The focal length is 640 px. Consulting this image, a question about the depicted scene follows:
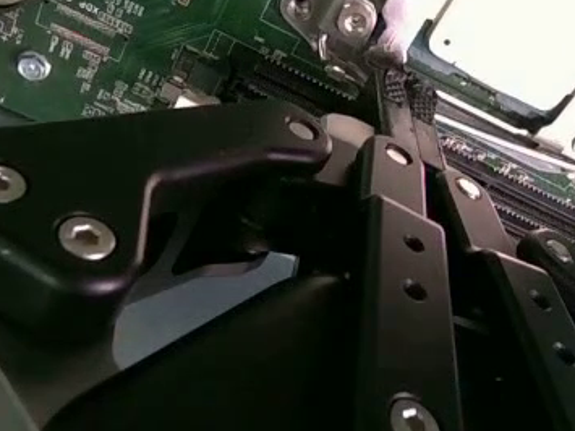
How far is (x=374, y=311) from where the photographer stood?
0.255ft

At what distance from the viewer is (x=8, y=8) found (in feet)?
0.486

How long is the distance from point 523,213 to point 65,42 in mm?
131

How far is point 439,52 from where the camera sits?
145 mm

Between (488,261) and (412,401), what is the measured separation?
0.039 meters

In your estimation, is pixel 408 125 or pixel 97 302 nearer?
pixel 97 302

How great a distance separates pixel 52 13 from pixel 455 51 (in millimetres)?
97

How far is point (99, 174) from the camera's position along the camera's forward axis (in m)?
0.084

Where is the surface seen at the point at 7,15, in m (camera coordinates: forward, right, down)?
(0.157, -0.068, -0.049)

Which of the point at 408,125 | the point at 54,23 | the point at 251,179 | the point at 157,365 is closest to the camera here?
the point at 157,365

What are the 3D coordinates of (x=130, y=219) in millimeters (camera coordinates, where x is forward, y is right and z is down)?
(80, -19, 0)

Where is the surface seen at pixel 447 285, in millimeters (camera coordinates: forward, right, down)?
(88, 22, 10)

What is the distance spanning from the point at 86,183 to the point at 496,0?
3.94 inches

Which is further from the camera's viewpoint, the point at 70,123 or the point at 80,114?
the point at 80,114

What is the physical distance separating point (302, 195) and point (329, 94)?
58 millimetres

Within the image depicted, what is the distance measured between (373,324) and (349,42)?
0.296 ft

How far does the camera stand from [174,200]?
0.304 ft

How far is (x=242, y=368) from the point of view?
7.5cm

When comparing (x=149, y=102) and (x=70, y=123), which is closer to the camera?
(x=70, y=123)

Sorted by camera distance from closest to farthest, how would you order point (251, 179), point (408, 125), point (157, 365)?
1. point (157, 365)
2. point (251, 179)
3. point (408, 125)

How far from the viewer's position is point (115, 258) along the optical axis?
2.94 inches

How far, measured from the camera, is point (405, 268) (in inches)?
3.46

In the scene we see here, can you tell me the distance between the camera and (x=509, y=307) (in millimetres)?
91
